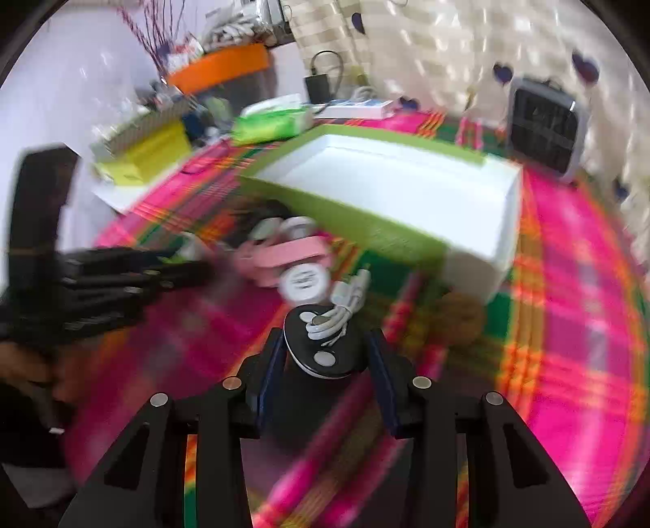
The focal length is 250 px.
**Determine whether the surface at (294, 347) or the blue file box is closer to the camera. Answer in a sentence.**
I'd need a view that shows the blue file box, and this one doesn't.

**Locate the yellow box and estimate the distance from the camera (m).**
(142, 159), 0.371 metres

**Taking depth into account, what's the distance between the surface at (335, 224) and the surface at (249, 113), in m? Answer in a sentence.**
The real-world distance between the surface at (335, 224) and the surface at (249, 113) is approximately 0.345 metres.

